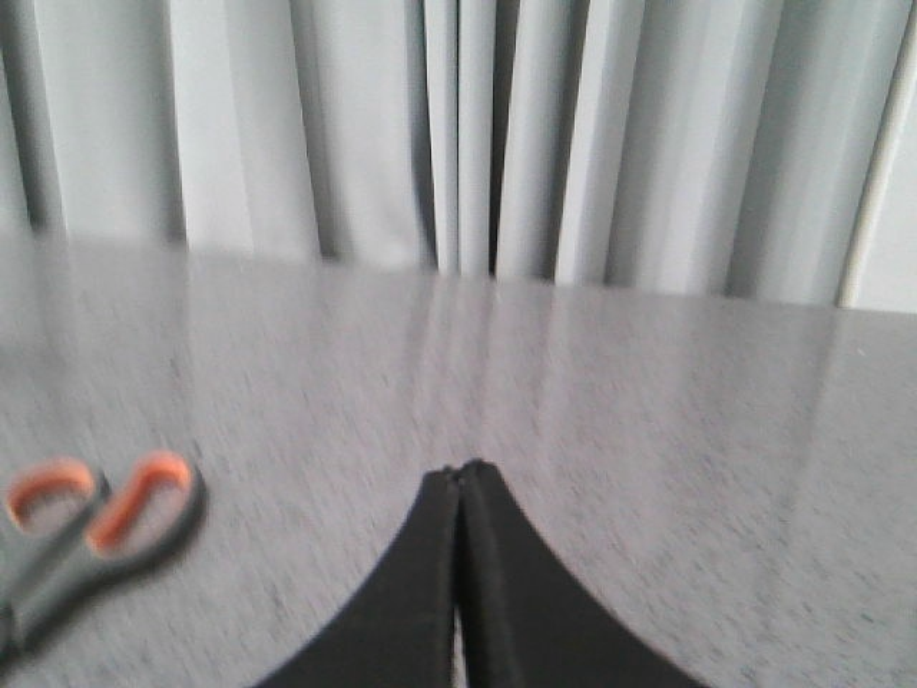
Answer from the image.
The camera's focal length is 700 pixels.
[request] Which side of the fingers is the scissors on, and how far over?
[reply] Left by 14.4 centimeters
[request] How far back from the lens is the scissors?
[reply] Around 25.0 centimeters
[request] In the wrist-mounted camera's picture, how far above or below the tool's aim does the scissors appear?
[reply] Down by 9.5 centimeters
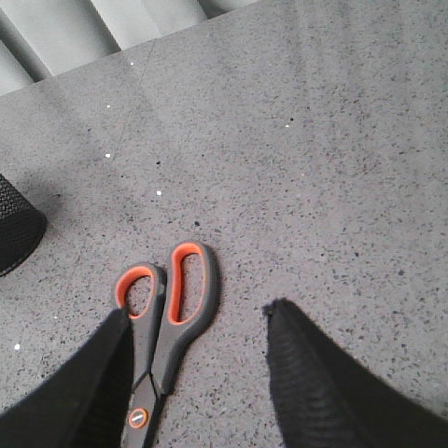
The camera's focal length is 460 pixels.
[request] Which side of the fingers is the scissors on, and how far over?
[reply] Left by 2.3 centimeters
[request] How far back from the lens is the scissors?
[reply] Around 27.6 centimeters
